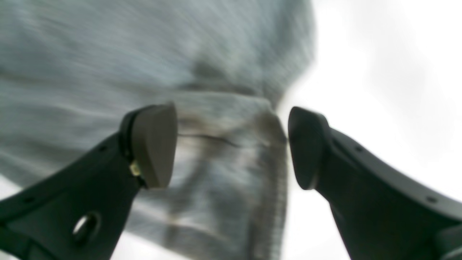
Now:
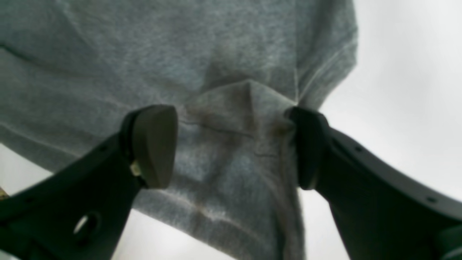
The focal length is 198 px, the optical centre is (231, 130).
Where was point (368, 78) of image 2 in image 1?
[326, 74]
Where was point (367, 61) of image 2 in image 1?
[324, 57]
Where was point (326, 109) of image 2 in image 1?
[287, 107]
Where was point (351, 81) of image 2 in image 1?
[310, 77]
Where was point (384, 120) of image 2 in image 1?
[344, 115]
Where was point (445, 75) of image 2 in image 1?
[399, 67]
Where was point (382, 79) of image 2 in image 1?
[339, 74]
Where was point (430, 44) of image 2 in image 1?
[383, 37]
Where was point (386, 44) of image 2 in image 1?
[340, 38]
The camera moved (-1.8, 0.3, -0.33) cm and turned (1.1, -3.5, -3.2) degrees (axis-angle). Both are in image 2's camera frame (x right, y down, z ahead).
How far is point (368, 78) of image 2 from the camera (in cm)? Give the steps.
Match in image 1: (326, 74)
Lens distortion: small
Without the rotation = (326, 74) rotated by (-1.1, 3.5, 3.2) degrees = (344, 82)
Parallax in x = 344 − 368 = -24 px
Pixels from centre = 344 − 231 = 113 px
Depth = (focal length × move right − pixels from centre × move ahead) ÷ parallax = (198 × (-1.8) − 113 × (-0.33)) ÷ (-24) = (-356.4 − (-37.29)) ÷ (-24) = -319.11 ÷ (-24) = 13.3 cm
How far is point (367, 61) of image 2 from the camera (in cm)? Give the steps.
Match in image 1: (324, 57)
Lens distortion: small
Without the rotation = (324, 57) rotated by (-1.1, 3.5, 3.2) degrees = (343, 65)
Parallax in x = 343 − 367 = -24 px
Pixels from centre = 343 − 231 = 112 px
Depth = (focal length × move right − pixels from centre × move ahead) ÷ parallax = (198 × (-1.8) − 112 × (-0.33)) ÷ (-24) = (-356.4 − (-36.96)) ÷ (-24) = -319.44 ÷ (-24) = 13.3 cm
